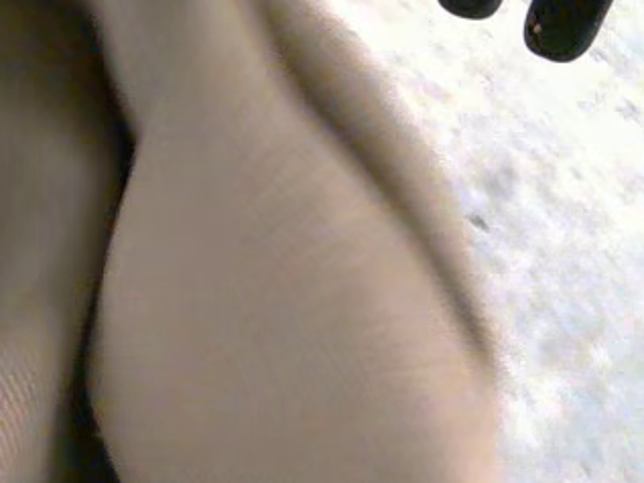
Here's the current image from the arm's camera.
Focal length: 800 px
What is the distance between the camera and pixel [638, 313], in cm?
About 59.8 centimetres.
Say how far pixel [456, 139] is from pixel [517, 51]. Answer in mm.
About 75 millimetres.
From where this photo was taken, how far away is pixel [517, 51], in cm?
About 58.8 centimetres.
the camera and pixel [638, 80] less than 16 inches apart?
No.
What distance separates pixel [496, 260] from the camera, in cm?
About 59.4 centimetres.
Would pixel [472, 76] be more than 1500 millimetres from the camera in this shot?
No.
